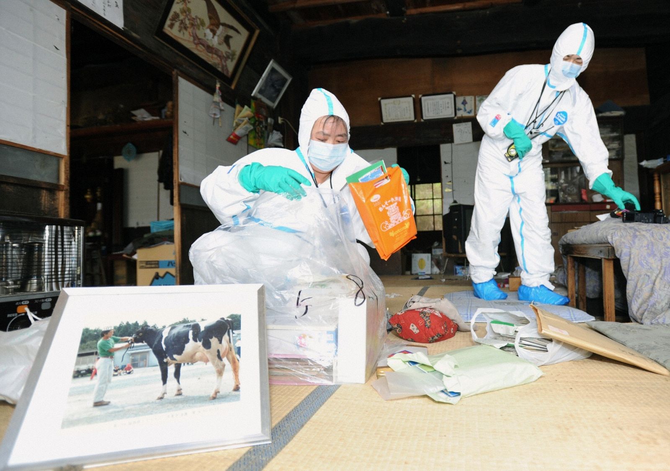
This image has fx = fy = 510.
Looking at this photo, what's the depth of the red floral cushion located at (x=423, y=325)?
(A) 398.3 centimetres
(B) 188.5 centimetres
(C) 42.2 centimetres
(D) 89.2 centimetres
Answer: (B)
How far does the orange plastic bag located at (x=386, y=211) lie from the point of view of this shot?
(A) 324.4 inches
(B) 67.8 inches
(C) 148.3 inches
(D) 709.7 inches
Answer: (B)
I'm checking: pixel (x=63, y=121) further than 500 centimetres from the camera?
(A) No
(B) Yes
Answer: (A)
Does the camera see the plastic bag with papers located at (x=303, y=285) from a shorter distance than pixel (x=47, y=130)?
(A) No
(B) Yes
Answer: (B)
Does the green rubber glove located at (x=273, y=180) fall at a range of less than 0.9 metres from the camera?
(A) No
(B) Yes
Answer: (A)
